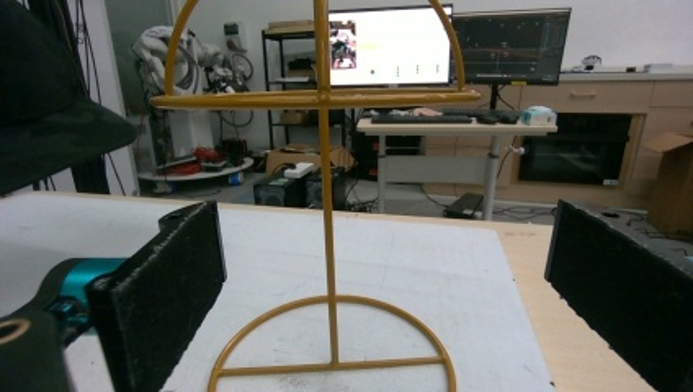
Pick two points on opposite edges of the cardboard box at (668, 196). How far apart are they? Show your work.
Real size ≈ 55.1 cm
Edge pixels: (668, 133), (668, 236)
Size in pixels = 236 - 133 = 103 px
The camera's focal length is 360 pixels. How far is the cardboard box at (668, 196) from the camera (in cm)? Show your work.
Depth = focal length · real size / size in pixels = 360 · 55.1 / 103 = 192.6 cm
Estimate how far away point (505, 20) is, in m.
1.604
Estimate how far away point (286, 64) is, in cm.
333.3
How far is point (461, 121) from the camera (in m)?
1.520
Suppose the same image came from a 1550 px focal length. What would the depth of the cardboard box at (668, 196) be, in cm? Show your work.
Depth = focal length · real size / size in pixels = 1550 · 55.1 / 103 = 829.2 cm
